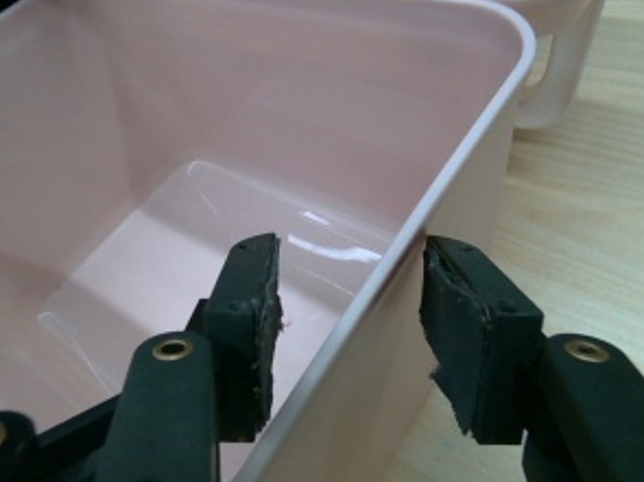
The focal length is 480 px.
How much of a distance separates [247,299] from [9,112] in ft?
0.686

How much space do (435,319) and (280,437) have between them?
3.7cm

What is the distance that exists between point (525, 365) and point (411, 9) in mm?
131

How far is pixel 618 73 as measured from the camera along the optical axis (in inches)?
11.29

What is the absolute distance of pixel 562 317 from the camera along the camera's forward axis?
0.208 m

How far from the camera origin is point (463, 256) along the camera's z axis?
90 millimetres

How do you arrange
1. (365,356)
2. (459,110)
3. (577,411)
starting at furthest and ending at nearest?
1. (459,110)
2. (365,356)
3. (577,411)

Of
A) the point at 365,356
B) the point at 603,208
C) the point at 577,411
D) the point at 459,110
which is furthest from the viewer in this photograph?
the point at 603,208

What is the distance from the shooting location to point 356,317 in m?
0.081

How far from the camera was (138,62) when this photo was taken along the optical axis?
0.251 meters

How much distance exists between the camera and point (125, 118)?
0.872 ft

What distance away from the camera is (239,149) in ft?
0.921

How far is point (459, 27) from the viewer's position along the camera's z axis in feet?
0.502

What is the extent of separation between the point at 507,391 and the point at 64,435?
0.065m

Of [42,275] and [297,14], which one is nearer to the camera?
[297,14]

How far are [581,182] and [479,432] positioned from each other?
8.25 inches

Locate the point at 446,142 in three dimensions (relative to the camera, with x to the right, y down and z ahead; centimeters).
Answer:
(5.0, -4.0, 19.2)

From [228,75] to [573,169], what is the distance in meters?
0.185

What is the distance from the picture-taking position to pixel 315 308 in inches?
9.16

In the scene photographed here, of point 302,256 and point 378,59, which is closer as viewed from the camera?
point 378,59

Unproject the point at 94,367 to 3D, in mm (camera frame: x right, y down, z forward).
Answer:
(-115, 64, 236)

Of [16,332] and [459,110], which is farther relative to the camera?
[16,332]

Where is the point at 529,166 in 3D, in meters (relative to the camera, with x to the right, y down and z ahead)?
(0.112, -0.040, 0.259)
